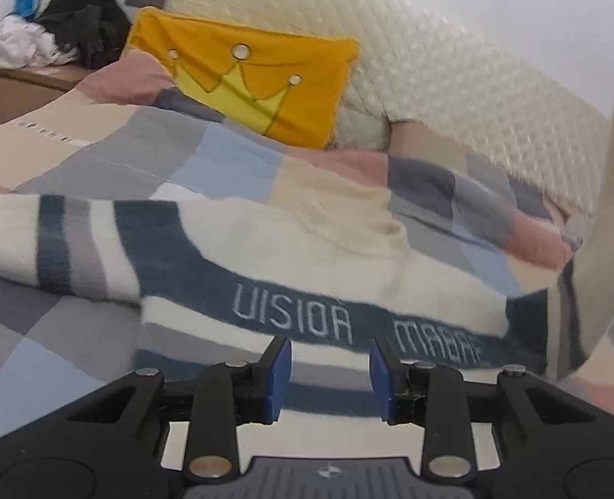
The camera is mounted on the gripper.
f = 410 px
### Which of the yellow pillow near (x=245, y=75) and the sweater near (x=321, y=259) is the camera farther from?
The yellow pillow lies farther out.

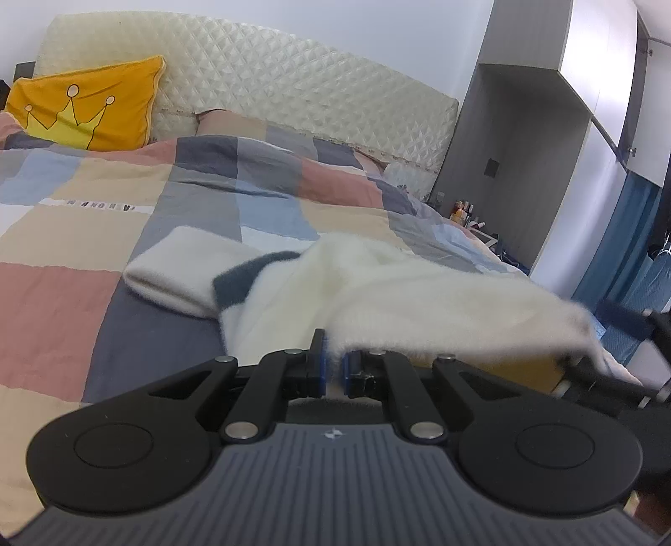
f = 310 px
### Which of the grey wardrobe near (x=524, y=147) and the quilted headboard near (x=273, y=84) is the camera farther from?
The grey wardrobe lies farther out.

